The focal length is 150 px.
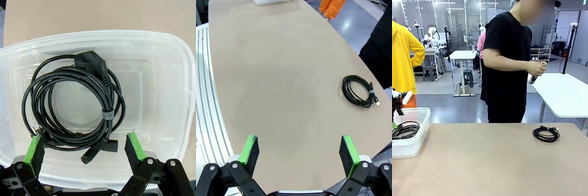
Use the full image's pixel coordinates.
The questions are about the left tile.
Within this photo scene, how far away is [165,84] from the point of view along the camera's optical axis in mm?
261

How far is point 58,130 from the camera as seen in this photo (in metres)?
0.270

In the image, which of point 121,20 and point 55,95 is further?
point 55,95

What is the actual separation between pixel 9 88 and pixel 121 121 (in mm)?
236

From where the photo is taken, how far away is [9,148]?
259mm

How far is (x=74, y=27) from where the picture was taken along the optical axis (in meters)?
0.252

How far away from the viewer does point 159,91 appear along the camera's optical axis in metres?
0.267

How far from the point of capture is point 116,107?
0.258 m

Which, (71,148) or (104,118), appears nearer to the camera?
(104,118)

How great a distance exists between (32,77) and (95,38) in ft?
0.594

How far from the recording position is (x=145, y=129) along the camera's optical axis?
0.922 feet

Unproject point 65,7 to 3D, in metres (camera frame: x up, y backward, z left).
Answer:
(0.175, -0.242, 0.059)

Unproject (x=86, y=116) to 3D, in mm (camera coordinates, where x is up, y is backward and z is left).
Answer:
(-37, -283, 23)

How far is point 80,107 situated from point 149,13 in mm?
223

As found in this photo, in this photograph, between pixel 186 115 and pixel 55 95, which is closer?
pixel 186 115

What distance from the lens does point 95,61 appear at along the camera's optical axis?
0.669 ft

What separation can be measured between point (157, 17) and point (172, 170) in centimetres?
25.4
